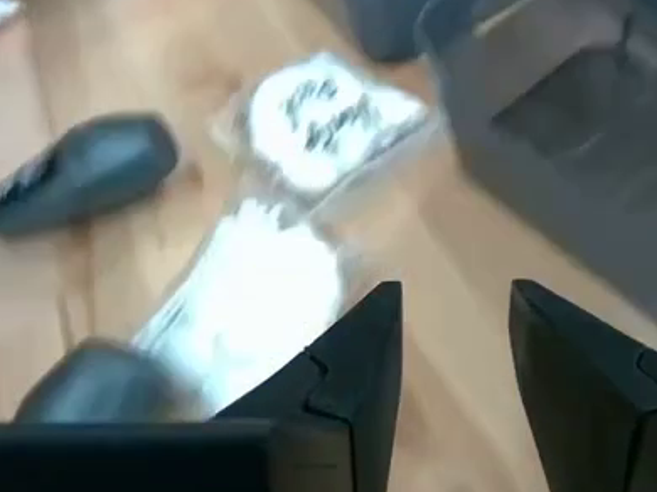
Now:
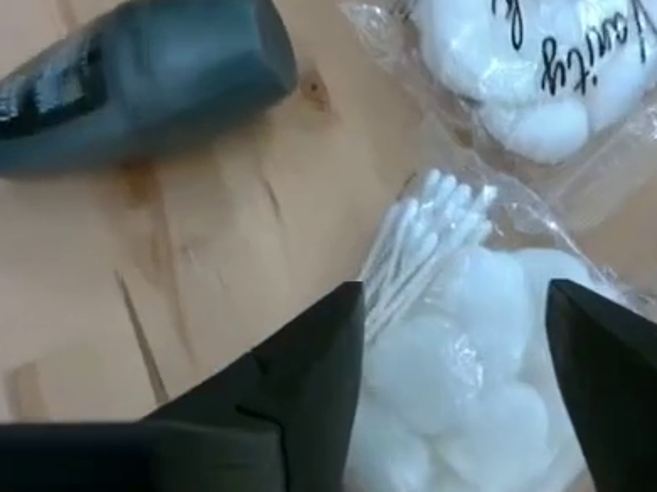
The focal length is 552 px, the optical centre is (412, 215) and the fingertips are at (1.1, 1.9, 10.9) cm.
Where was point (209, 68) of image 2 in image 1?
[118, 158]
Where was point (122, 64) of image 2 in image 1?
[68, 160]
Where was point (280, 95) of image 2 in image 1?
[164, 173]
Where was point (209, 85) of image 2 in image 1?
[117, 165]
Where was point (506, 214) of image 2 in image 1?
[285, 218]
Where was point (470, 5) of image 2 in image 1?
[269, 108]
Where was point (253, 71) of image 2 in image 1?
[143, 156]
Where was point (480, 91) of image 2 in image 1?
[274, 154]
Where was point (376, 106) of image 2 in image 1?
[228, 178]
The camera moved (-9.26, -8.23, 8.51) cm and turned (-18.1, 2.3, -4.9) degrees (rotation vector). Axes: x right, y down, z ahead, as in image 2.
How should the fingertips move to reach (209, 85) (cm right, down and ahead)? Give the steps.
Match in image 1: (117, 165)
Lens distortion: small
Without the rotation = (117, 165) rotated by (18.1, -2.3, 4.9) degrees = (72, -56)
Disparity in y = -56 - 85 = -141 px
Pixels from centre = -56 - 215 = -271 px
Depth = (focal length · move down - pixels from centre · move ahead) / disparity = (552 · (-8.23) - (-271) · 8.51) / (-141) = (-4542.96 - (-2306.21)) / (-141) = -2236.75 / (-141) = 15.9 cm
Right of the camera = (x - centre x) · depth / focal length = (209 - 412) · 15.9 / 552 = -5.8 cm
Down from the camera = (y - centre y) · depth / focal length = (85 - 215) · 15.9 / 552 = -3.7 cm
Offset = (right, down, depth) - fingertips = (-5.8, -3.7, 15.9) - (1.1, 1.9, 10.9) = (-6.9, -5.6, 5.0) cm
Between the fingers? no
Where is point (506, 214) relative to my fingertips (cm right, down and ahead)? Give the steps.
Match in image 1: (285, 218)
Lens distortion: small
Without the rotation = (285, 218) rotated by (18.1, -2.3, 4.9) degrees = (262, 24)
Disparity in x = 262 - 506 = -244 px
Pixels from centre = 262 - 412 = -150 px
Depth = (focal length · move right - pixels from centre · move ahead) / disparity = (552 · (-9.26) - (-150) · 8.51) / (-244) = (-5111.52 - (-1276.5)) / (-244) = -3835.02 / (-244) = 15.7 cm
Right of the camera = (x - centre x) · depth / focal length = (506 - 412) · 15.7 / 552 = 2.7 cm
Down from the camera = (y - centre y) · depth / focal length = (214 - 215) · 15.7 / 552 = 0.0 cm
Offset = (right, down, depth) - fingertips = (2.7, 0.0, 15.7) - (1.1, 1.9, 10.9) = (1.6, -1.9, 4.8) cm
Between the fingers? no
